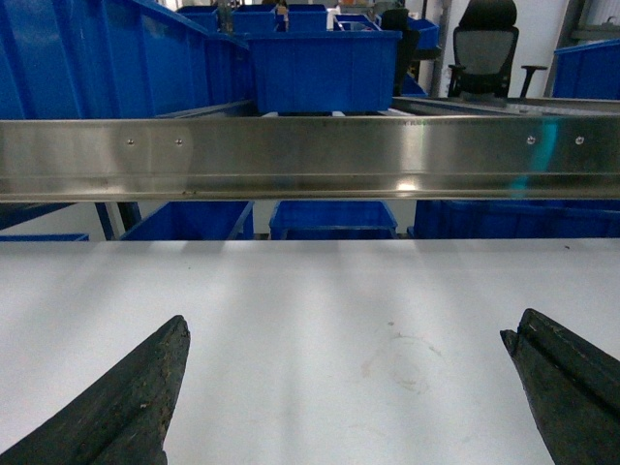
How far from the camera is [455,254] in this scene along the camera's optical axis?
0.530 metres

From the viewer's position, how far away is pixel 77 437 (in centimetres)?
6.2

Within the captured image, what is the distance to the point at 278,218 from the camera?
54.04 inches

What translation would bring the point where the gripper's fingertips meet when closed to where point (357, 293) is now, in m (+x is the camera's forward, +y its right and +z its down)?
(0.356, 0.035, 0.037)

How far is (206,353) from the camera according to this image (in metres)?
0.374

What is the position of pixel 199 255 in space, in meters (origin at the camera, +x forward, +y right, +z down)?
(0.528, -0.163, 0.018)

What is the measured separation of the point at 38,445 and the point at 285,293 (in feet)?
1.302

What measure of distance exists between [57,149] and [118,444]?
19.16 inches

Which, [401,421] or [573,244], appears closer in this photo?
[401,421]

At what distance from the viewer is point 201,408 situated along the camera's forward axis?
1.051 feet

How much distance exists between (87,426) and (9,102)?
1.757ft

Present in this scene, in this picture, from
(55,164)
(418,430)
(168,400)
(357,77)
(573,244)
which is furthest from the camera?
(357,77)

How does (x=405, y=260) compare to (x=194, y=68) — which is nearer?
(x=405, y=260)

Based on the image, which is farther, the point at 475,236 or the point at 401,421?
the point at 475,236

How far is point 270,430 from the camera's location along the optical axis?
0.303 m

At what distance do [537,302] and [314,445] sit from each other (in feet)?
0.992

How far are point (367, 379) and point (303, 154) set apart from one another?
10.27 inches

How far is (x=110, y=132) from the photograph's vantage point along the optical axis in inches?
17.45

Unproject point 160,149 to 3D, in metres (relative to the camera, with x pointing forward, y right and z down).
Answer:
(0.455, -0.186, -0.108)

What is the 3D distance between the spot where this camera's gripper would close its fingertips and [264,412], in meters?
0.253

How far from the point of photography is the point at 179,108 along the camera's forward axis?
68.8 centimetres

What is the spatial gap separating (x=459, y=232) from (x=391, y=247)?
1.193 feet

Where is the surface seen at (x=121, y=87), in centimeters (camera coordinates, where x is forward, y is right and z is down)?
(48.8, -24.9, -19.5)

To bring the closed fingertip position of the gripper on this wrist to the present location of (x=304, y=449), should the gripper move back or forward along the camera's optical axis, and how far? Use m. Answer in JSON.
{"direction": "forward", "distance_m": 0.191}

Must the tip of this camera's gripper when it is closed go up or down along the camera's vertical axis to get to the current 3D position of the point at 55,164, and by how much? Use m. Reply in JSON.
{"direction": "up", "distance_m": 0.115}

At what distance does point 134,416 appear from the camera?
0.074 metres

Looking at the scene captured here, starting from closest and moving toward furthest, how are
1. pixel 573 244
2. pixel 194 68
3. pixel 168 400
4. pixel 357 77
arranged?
pixel 168 400 < pixel 573 244 < pixel 194 68 < pixel 357 77
